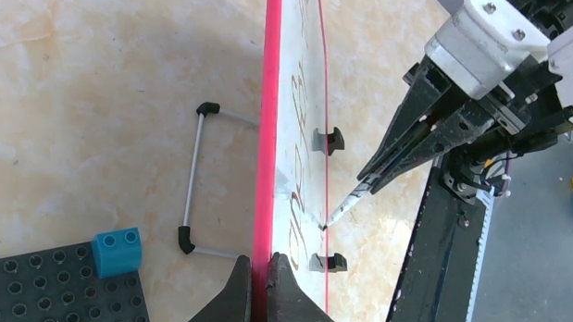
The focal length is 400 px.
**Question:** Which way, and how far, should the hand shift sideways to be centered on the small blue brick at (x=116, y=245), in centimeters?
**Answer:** 11.0 cm left.

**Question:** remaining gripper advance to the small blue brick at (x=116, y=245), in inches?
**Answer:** Approximately 3.6 in.

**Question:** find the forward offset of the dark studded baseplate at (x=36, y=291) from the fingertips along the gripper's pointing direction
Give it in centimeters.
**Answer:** Approximately 6.2 cm.

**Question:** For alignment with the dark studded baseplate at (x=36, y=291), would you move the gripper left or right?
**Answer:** Left.

